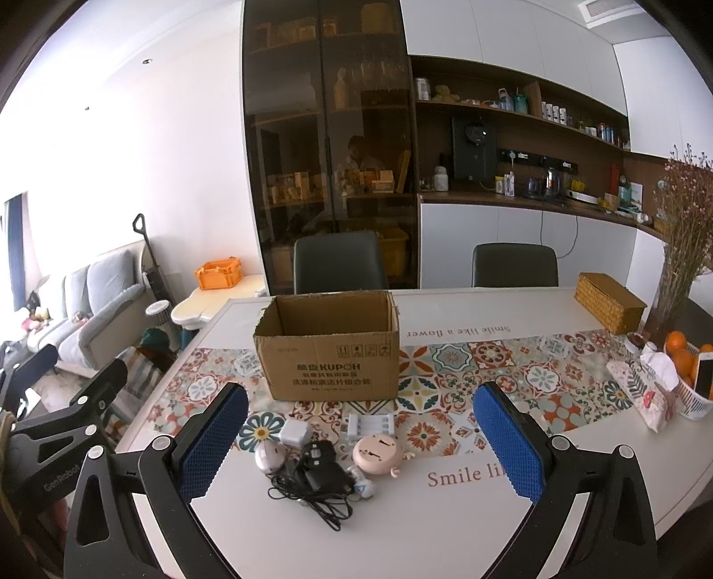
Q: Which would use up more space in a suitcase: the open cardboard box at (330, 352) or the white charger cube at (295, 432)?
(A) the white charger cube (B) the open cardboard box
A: B
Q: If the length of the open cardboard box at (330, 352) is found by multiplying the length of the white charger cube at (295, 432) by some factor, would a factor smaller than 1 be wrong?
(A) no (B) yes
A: B
